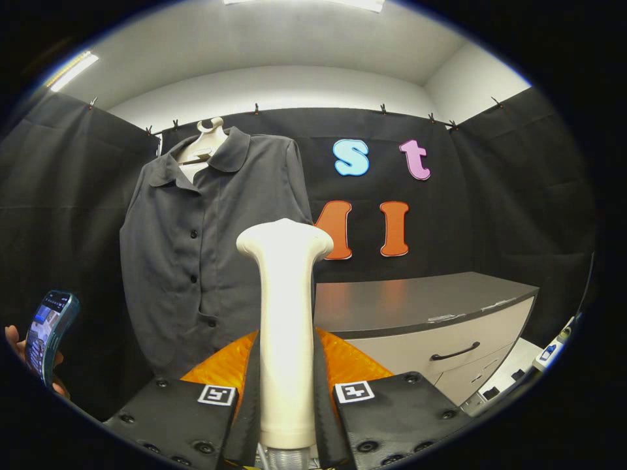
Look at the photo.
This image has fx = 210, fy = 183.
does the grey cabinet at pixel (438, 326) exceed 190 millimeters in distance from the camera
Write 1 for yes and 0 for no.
1
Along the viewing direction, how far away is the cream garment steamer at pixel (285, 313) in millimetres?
Depth: 115 millimeters.
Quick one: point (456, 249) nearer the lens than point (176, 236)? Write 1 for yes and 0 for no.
0
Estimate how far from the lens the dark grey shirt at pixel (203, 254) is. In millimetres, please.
Somewhere near 384 millimeters.
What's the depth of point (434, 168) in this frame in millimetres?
1180 millimeters, roughly.
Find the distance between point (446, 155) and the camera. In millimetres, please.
1206 millimeters from the camera.
